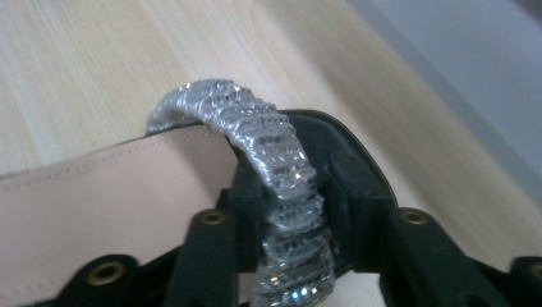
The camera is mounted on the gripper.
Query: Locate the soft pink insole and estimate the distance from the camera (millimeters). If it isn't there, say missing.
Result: (96, 211), 100 mm
